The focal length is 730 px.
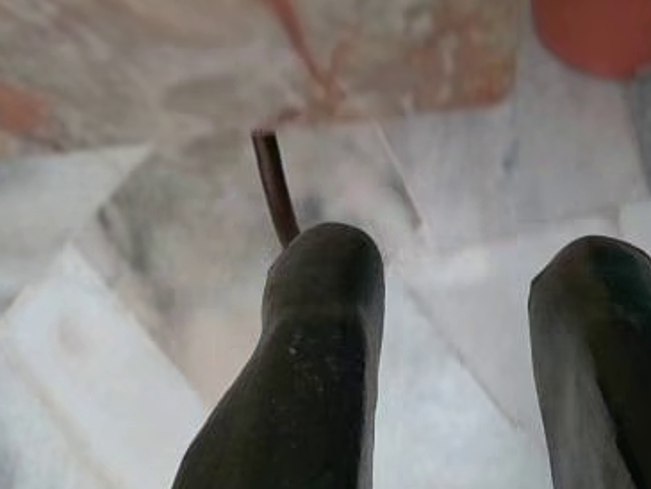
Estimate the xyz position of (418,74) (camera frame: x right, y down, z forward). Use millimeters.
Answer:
(66, -121, 514)

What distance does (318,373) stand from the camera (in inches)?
2.60

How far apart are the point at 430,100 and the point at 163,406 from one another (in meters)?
0.424

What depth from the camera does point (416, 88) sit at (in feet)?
1.734

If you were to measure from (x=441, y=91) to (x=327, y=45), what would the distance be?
0.096 m

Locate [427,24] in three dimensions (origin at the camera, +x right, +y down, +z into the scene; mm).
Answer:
(66, -143, 468)

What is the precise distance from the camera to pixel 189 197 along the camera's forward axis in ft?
2.763

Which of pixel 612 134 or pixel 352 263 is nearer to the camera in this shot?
pixel 352 263

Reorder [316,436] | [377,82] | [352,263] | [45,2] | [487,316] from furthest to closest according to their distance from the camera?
1. [487,316]
2. [377,82]
3. [45,2]
4. [352,263]
5. [316,436]

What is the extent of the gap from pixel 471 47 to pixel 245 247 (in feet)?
1.287

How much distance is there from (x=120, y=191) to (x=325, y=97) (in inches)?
15.87

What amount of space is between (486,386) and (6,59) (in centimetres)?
49.3

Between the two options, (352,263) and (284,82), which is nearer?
(352,263)

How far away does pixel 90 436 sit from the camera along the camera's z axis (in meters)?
0.760

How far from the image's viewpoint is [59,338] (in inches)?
31.84

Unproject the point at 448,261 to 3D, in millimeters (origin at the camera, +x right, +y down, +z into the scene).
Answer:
(129, 19, 753)

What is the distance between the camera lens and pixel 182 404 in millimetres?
753

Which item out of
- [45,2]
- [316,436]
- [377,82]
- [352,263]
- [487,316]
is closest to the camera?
[316,436]

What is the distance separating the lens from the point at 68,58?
1.644 ft

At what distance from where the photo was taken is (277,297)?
85 mm

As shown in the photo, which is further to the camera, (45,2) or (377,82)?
(377,82)

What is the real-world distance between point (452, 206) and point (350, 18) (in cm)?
34.8

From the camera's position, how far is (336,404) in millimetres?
64
